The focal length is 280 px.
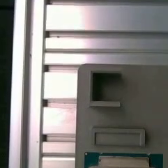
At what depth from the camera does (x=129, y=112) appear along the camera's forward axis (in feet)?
1.004

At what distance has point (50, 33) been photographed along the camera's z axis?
330 mm

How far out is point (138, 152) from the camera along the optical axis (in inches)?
11.66

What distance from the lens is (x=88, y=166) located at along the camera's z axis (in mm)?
167

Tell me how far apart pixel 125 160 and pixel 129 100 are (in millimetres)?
149

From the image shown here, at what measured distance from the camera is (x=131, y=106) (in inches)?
12.05

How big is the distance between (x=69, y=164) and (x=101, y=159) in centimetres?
16.1

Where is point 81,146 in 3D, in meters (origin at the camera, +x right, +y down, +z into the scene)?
(-0.002, 0.069, 0.307)

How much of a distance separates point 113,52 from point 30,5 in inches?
4.48

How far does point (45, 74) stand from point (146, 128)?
0.130 m

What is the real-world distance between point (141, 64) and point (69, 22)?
0.097 m

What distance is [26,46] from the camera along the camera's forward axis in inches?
12.94

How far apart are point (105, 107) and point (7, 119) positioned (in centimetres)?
94.4

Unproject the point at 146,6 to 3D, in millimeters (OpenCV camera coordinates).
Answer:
(74, -92, 319)

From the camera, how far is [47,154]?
320 millimetres

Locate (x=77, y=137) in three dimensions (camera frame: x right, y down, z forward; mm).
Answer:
(-7, 59, 309)

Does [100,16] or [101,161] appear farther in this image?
[100,16]

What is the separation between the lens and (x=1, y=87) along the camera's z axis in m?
1.194

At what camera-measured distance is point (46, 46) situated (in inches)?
12.90
